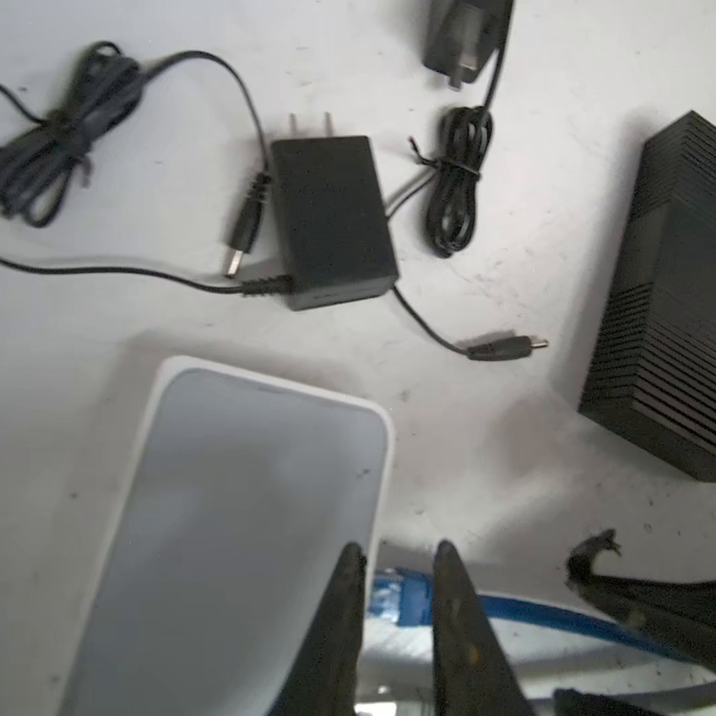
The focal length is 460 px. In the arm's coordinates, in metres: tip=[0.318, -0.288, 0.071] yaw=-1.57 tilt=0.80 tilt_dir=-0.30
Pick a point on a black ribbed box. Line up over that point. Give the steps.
Black ribbed box: pixel (692, 299)
Where the gripper would land: (336, 523)
Offset right in the image ≈ 0.136 m
Offset up in the image ≈ 0.075 m
Image right, in the arm's axes = (cos(yaw), sin(yaw)) = (cos(-1.57), sin(-1.57)) = (0.001, -1.000)
Image up, in the arm's axes = (-sin(yaw), cos(yaw)) = (1.000, 0.001)
Move = offset right × image right + offset up × image up = 0.136 × (0.001, -1.000) + 0.075 × (1.000, 0.001) = (0.075, -0.136) m
New position = tip + move = (0.318, -0.288) + (0.075, -0.136) = (0.393, -0.424) m
Distance to move = √(0.075² + (-0.136)²) = 0.155 m
Lined up already (within 0.02 m)? 0.155 ≥ 0.02, so no
